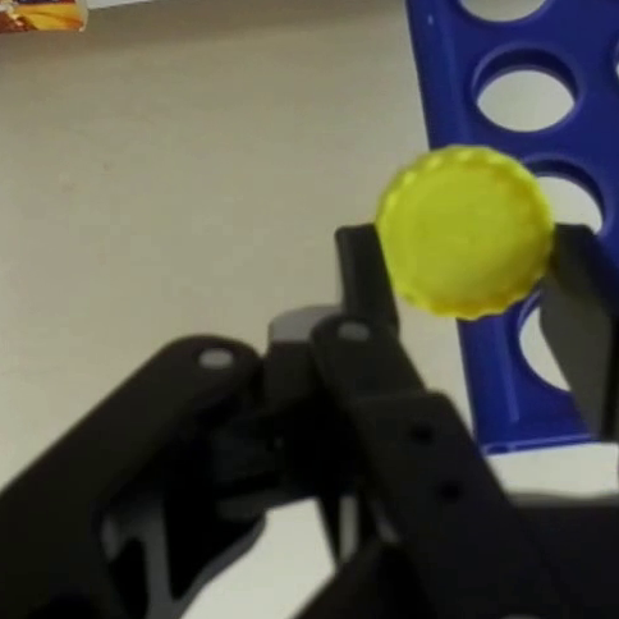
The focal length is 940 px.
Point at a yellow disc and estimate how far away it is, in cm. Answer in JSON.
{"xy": [467, 225], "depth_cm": 15.9}
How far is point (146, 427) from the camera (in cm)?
10.4
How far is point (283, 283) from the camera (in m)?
0.43
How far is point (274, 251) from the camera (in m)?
0.44
